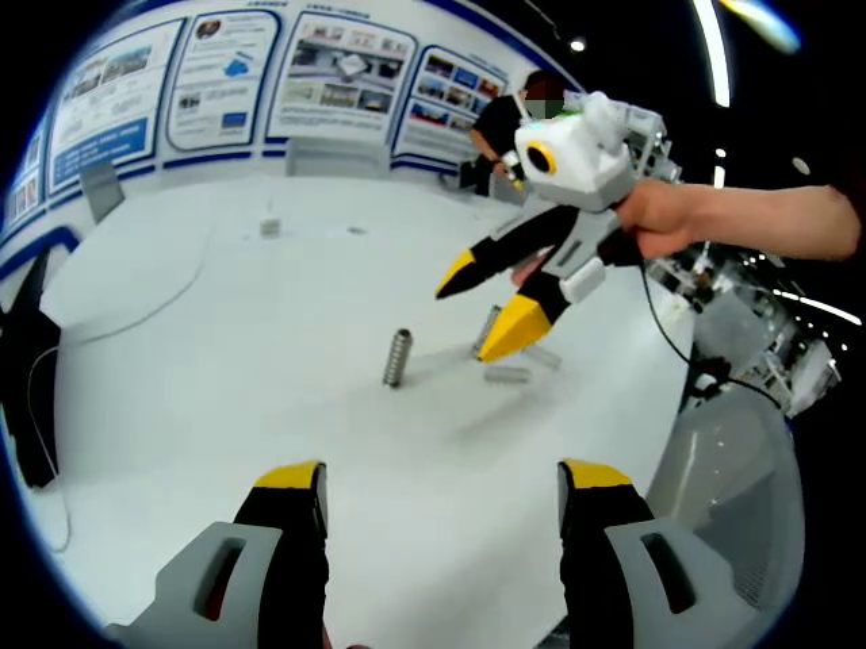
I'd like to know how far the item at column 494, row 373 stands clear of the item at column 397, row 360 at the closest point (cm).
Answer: 8.7
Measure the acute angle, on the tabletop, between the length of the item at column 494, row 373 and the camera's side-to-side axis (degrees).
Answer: 0
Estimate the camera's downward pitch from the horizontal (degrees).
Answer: 34
